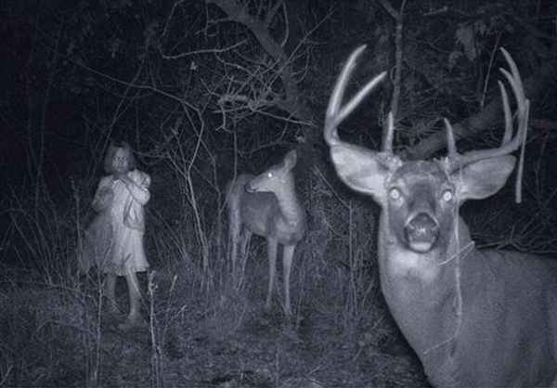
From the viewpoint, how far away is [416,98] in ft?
19.0

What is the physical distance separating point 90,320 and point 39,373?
0.88 metres

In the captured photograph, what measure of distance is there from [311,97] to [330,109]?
3867mm

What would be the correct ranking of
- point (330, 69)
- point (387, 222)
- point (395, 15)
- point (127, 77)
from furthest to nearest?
point (127, 77) > point (330, 69) > point (395, 15) > point (387, 222)

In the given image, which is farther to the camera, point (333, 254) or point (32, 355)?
point (333, 254)

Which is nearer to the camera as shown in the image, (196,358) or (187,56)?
(196,358)

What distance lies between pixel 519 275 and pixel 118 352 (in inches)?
144

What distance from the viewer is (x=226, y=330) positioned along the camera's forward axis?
5719 mm

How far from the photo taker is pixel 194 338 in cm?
556

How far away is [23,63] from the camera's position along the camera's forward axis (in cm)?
924

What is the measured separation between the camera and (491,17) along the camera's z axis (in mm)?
4402

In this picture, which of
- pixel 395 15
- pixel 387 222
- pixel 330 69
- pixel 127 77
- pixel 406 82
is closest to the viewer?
pixel 387 222

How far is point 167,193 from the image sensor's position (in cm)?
1072

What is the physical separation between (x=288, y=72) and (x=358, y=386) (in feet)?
11.9

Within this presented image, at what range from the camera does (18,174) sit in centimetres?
1170

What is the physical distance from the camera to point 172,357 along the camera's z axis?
5.07m

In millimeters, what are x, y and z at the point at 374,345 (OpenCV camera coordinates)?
(1023, 1616, 5500)

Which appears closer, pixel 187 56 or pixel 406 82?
pixel 406 82

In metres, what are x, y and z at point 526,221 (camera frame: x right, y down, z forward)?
(3.02, 0.33, 6.29)

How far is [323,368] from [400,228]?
2508 millimetres

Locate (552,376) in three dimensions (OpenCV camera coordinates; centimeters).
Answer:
(165, 109, 310)

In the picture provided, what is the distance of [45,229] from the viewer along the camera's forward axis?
8.84m

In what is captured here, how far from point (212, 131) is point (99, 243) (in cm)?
454
